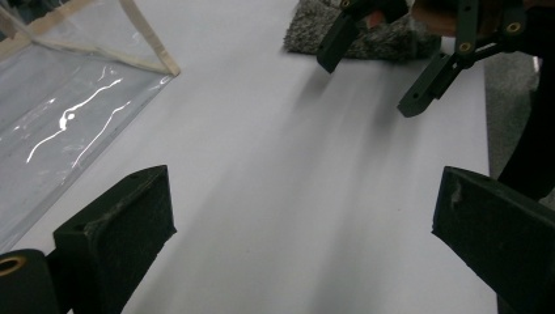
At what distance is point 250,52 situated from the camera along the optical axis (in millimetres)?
315

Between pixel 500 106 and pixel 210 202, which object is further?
pixel 500 106

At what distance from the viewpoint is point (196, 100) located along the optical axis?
0.274 m

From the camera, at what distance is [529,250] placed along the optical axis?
0.065 m

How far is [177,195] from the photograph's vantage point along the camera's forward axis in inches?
8.43

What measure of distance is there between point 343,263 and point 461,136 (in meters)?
0.152

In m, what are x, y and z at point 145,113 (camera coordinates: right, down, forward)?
(-0.124, -0.041, 0.266)

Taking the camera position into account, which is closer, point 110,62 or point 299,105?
point 299,105

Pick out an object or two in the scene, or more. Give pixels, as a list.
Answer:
- grey cloth (365, 35)

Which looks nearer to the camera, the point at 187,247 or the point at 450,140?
the point at 187,247

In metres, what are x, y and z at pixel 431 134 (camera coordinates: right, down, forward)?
(0.130, -0.020, 0.240)

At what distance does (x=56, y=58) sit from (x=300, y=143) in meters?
0.298

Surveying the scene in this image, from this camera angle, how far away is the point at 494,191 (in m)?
0.073

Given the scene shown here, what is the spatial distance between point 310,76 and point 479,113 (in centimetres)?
15.7

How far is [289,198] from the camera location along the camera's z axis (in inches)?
8.27

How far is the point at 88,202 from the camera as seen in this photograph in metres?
0.213

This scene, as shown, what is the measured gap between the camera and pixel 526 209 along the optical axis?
65mm
